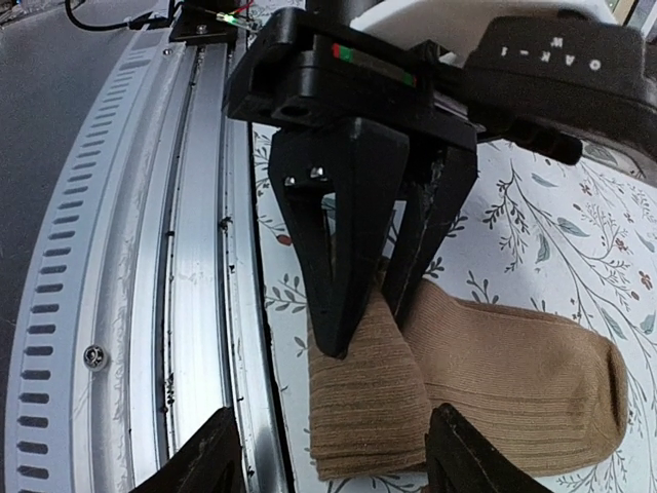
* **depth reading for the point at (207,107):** 0.229 m
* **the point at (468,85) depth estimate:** 0.065 m
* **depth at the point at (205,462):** 0.066 m
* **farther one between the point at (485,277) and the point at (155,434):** The point at (485,277)
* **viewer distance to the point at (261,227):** 0.176 m
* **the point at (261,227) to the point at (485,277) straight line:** 0.121 m
